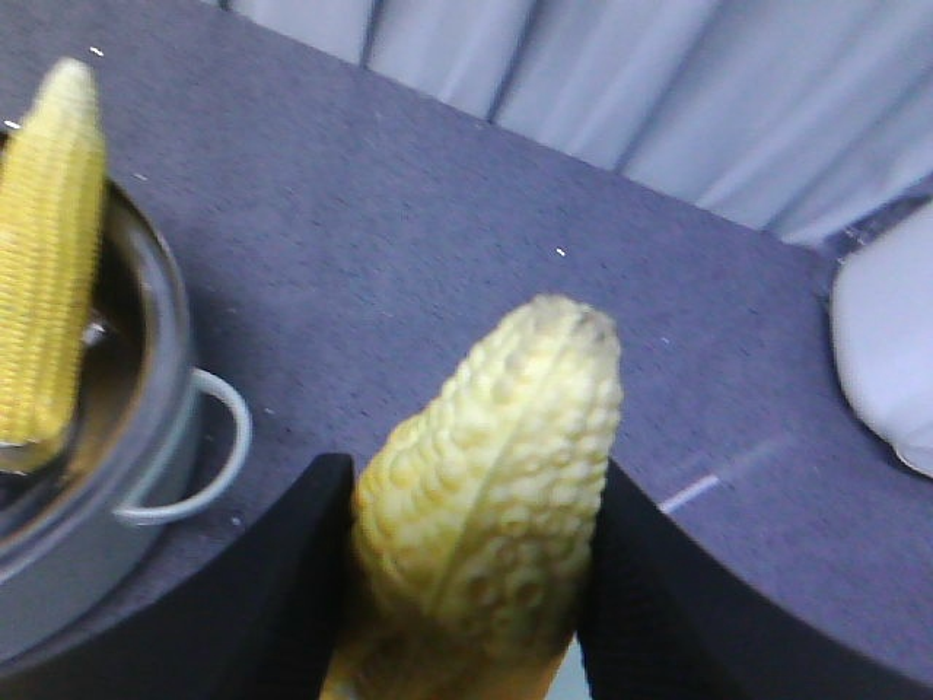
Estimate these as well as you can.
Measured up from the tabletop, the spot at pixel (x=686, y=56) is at 150 millimetres.
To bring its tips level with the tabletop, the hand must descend 339 millimetres.
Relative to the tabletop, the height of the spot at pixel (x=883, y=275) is 76 millimetres.
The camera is 453 millimetres above the tabletop.
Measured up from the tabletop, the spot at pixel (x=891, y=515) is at 0 millimetres.
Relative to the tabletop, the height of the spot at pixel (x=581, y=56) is 99 millimetres.
